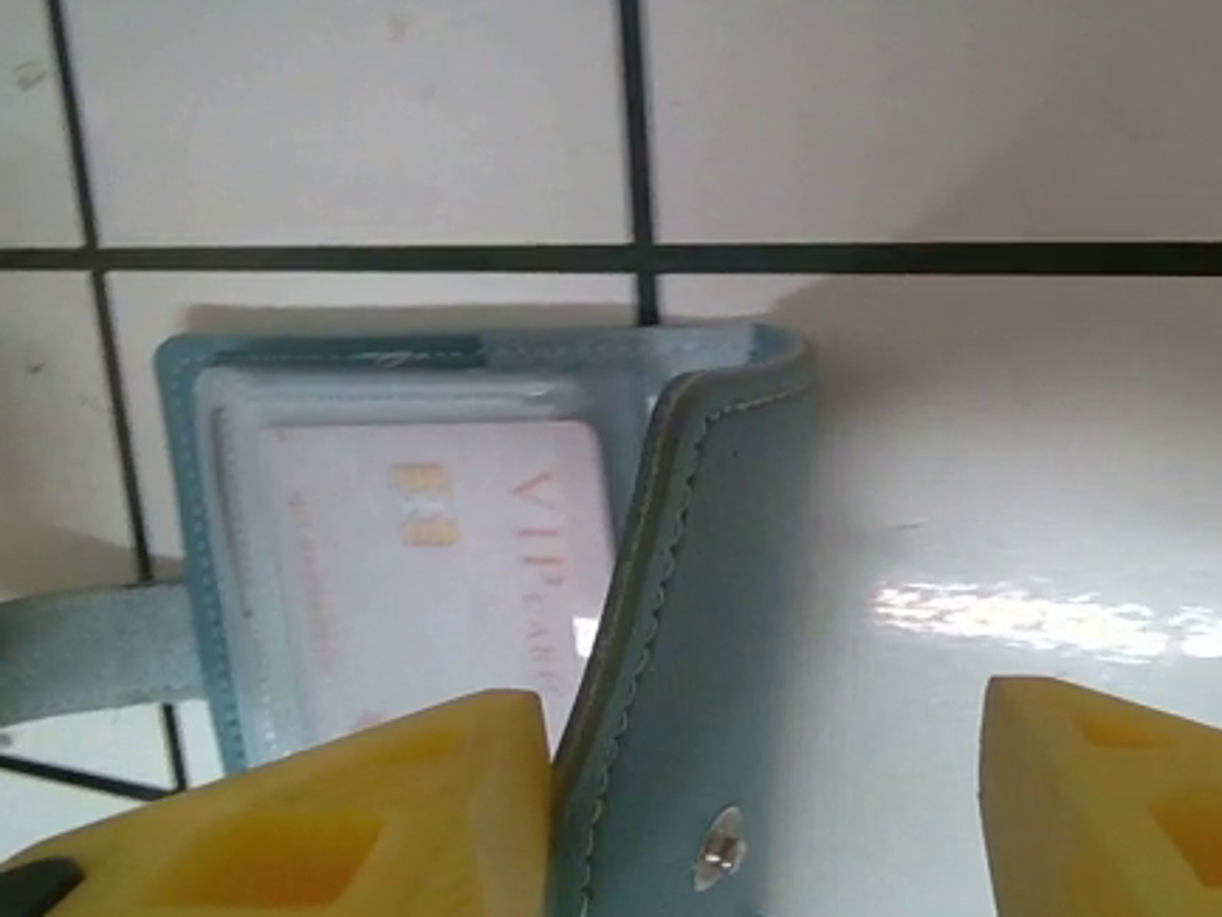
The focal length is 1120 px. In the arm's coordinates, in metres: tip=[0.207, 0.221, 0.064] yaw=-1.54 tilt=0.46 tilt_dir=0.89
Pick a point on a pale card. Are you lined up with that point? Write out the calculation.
Pale card: pixel (430, 548)
Going straight down, the gripper lands at: (909, 531)
Gap right in the image ≈ -0.063 m
Gap up in the image ≈ -0.005 m
Image right, in the arm's axes = (cos(yaw), sin(yaw)) = (cos(-1.54), sin(-1.54)) = (0.031, -1.000)
Image up, in the arm's axes = (-sin(yaw), cos(yaw)) = (1.000, 0.031)
Move = gap right × image right + gap up × image up = -0.063 × (0.031, -1.000) + (-0.005) × (1.000, 0.031) = (-0.007, 0.063) m
Target = tip + move = (0.207, 0.221) + (-0.007, 0.063) = (0.200, 0.284) m
Distance to move = √((-0.007)² + 0.063²) = 0.063 m
Lined up (within 0.02 m)? 0.063 ≥ 0.02, so no
